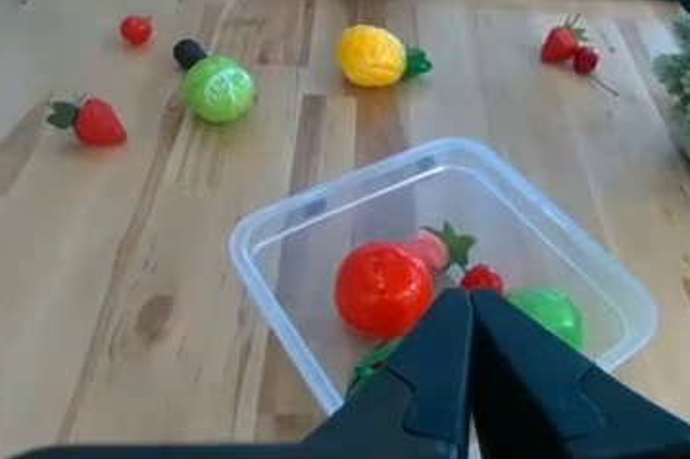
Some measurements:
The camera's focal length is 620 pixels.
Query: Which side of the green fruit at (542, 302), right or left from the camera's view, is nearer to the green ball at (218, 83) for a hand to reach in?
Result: Left.
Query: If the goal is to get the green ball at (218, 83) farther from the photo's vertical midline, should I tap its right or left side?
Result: Right.
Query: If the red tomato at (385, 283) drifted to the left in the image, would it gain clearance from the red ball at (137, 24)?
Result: No.
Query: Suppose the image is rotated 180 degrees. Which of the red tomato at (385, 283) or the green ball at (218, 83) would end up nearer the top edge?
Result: The red tomato.
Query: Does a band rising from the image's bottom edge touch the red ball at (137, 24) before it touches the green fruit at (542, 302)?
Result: No.
